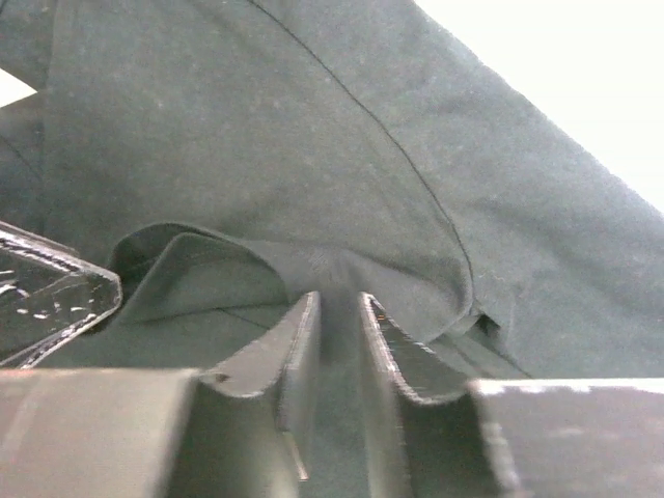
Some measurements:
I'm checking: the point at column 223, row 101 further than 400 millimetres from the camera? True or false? False
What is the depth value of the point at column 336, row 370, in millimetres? Around 192 millimetres.
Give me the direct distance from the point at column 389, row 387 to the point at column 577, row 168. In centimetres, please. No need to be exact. Roughly 17 centimetres in a straight line.
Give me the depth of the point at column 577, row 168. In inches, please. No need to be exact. About 8 inches from the camera.
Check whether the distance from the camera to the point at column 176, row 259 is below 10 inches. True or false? True
